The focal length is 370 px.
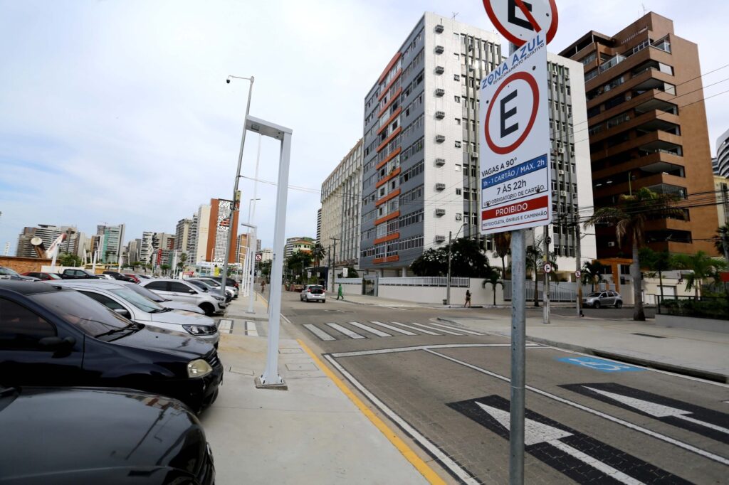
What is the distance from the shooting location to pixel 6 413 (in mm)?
1994

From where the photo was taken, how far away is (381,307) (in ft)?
95.7

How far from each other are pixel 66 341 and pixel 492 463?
4352 mm

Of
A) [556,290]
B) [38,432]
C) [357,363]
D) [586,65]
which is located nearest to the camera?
[38,432]

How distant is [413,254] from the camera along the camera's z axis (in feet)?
157

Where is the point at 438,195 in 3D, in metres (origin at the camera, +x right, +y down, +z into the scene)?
(9.44, -5.92, 46.66)

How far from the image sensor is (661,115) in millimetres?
52062

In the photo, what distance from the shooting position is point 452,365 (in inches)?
319

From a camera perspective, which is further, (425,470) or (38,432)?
(425,470)

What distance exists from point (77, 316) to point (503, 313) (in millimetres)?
25900

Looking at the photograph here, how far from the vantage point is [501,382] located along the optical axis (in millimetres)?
6773

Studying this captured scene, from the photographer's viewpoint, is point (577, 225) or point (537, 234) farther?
point (537, 234)

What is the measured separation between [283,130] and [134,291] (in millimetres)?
5289

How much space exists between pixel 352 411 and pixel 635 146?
6446 centimetres

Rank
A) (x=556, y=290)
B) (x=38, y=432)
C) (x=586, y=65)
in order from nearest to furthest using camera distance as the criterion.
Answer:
(x=38, y=432)
(x=556, y=290)
(x=586, y=65)

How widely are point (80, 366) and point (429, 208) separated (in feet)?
146

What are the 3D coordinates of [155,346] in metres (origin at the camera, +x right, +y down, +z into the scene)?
(-2.36, 1.18, 4.16)

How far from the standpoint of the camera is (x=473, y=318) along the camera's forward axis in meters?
20.9

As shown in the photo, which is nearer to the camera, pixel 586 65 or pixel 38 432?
pixel 38 432

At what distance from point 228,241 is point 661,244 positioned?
55912mm

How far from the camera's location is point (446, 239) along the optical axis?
1795 inches

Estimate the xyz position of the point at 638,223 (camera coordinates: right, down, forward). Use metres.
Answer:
(16.90, -1.16, 22.64)

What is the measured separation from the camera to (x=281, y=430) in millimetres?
4301
